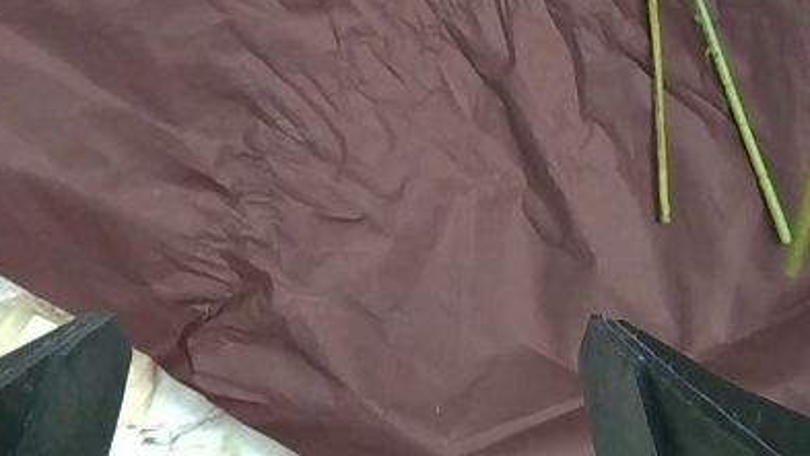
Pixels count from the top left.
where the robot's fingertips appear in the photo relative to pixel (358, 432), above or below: Above.
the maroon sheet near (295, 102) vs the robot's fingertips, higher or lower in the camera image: Higher.
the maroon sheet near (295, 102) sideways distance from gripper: 3.6 cm to the left.
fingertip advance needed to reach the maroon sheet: 20.5 cm.
